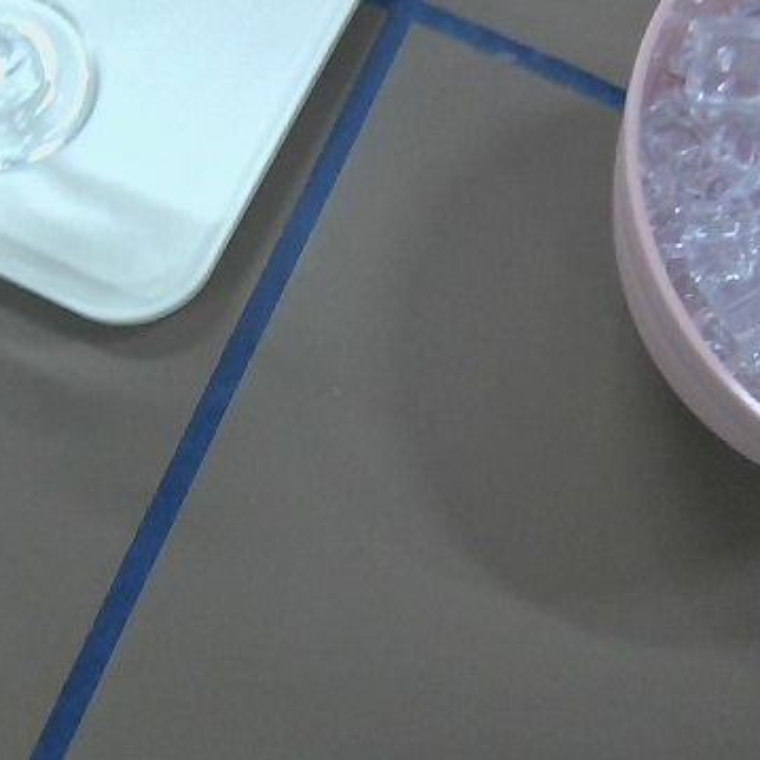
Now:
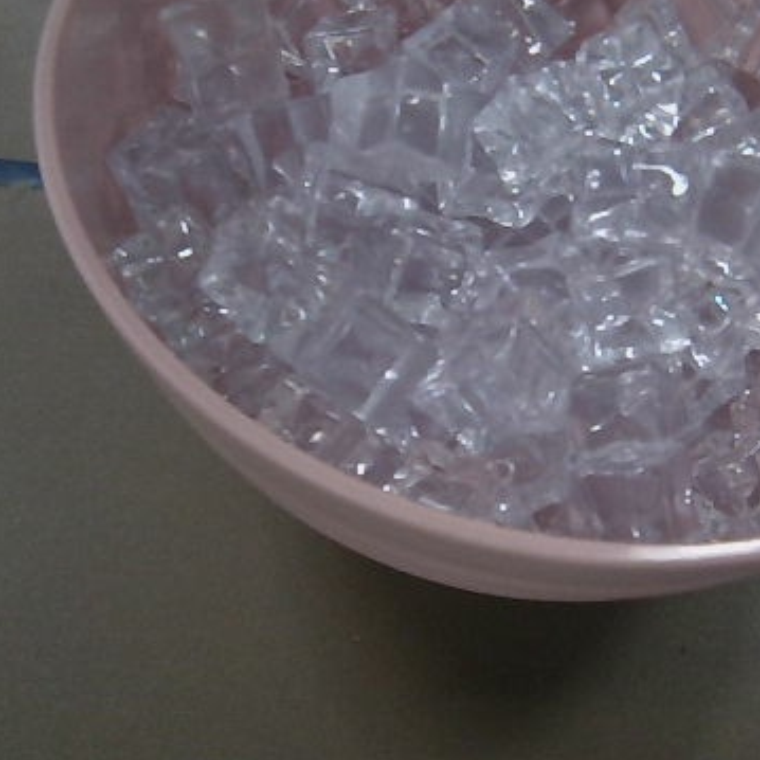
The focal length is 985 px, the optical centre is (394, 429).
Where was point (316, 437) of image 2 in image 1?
[717, 346]
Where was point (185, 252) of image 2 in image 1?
[666, 200]
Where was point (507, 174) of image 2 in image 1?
out of view
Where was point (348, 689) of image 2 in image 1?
[643, 489]
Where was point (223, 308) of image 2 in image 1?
[681, 246]
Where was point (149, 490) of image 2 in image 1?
[549, 320]
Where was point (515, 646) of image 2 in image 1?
[754, 498]
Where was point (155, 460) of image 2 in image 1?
[557, 300]
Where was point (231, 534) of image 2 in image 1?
[595, 367]
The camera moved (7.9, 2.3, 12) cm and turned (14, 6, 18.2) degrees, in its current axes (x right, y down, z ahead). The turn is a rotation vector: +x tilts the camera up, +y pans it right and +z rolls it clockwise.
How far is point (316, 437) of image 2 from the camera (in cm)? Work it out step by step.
In image 1: (717, 346)
Lens distortion: small
With the camera's turn undone = (717, 346) rotated by (-14, -6, -18.2) degrees = (604, 505)
Shift in x = 604 − 316 = 288 px
Pixels from centre = 604 − 394 = 210 px
Depth = (focal length × move right − pixels from centre × move ahead) ÷ shift = (985 × 7.9 − 210 × 12) ÷ 288 = (7781.5 − 2520) ÷ 288 = 5261.5 ÷ 288 = 18.3 cm
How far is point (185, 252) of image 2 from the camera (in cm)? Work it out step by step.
In image 1: (666, 200)
Lens distortion: small
With the camera's turn undone = (666, 200) rotated by (-14, -6, -18.2) degrees = (509, 390)
Shift in x = 509 − 185 = 324 px
Pixels from centre = 509 − 394 = 115 px
Depth = (focal length × move right − pixels from centre × move ahead) ÷ shift = (985 × 7.9 − 115 × 12) ÷ 324 = (7781.5 − 1380) ÷ 324 = 6401.5 ÷ 324 = 19.8 cm
